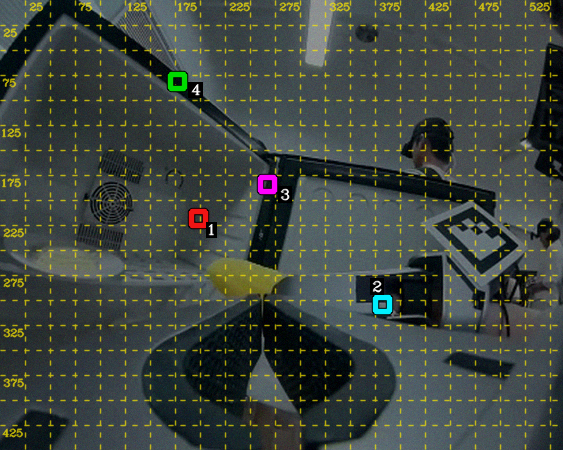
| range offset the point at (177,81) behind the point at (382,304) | 0.064 meters |
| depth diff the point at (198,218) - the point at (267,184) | 0.059 meters |
